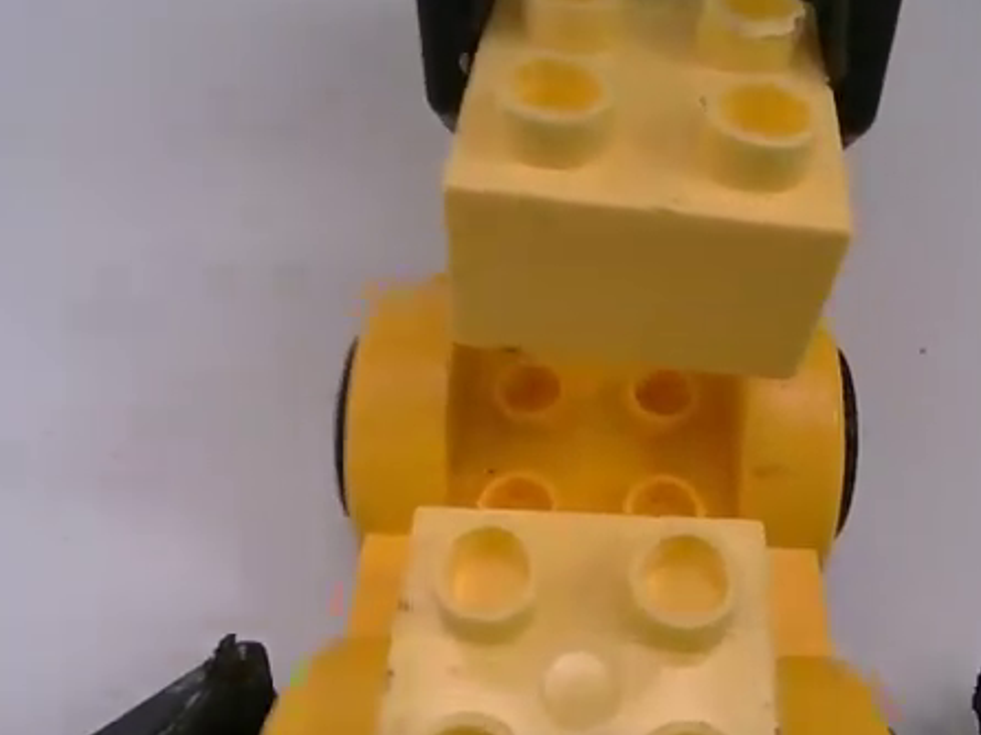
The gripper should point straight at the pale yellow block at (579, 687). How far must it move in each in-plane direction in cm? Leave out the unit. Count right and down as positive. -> [-0.3, -1.9]
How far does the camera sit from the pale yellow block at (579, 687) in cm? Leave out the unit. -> 7.0
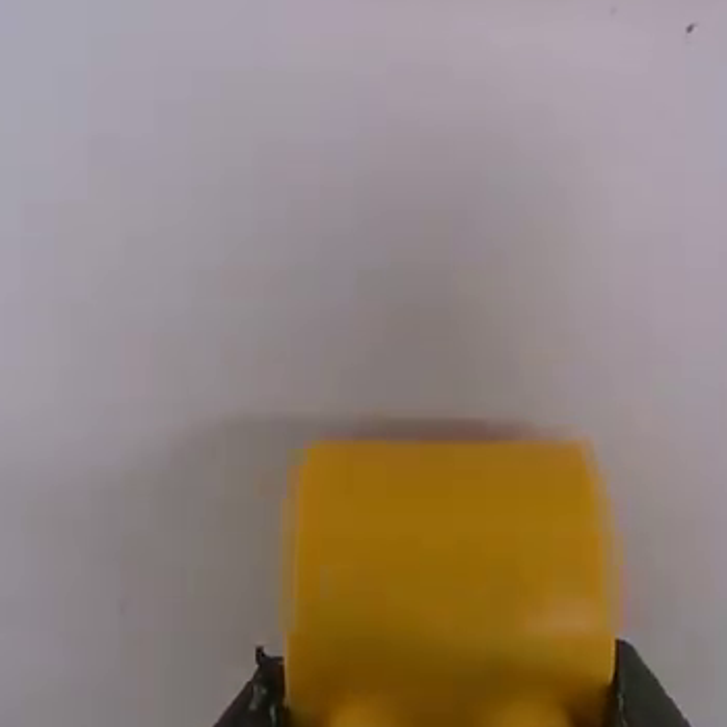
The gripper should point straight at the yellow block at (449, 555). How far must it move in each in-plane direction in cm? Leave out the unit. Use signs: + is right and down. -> [0.4, -2.6]
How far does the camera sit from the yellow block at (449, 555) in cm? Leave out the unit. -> 7.7
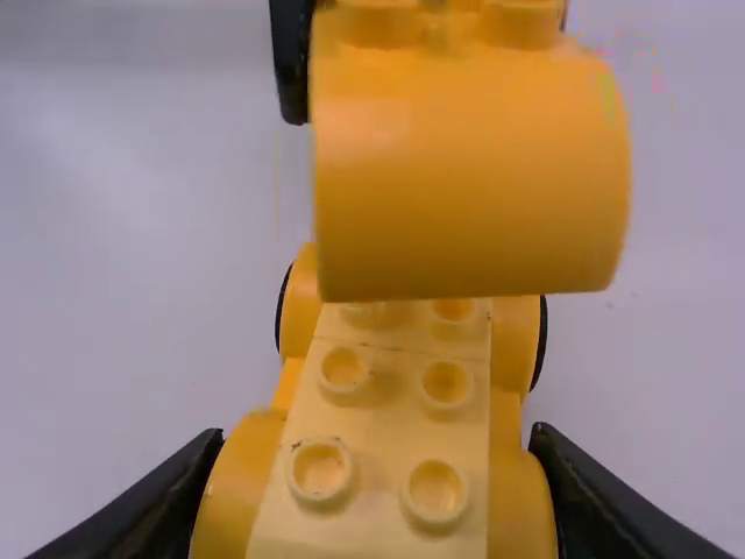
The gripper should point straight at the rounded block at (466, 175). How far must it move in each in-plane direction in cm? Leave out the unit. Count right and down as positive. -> [0.9, -6.3]
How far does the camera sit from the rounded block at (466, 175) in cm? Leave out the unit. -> 4.6
